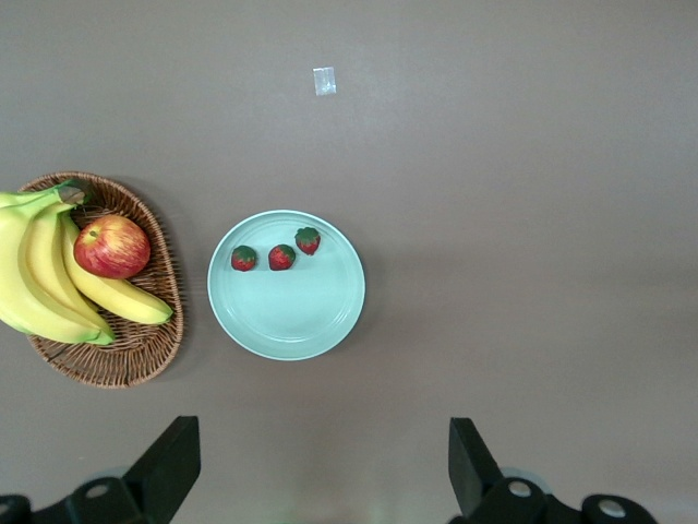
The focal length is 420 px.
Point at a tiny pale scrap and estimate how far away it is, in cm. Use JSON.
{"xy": [324, 81], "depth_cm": 50.0}
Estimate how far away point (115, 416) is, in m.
0.606
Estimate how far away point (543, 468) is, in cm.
62.9
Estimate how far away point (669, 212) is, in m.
0.540
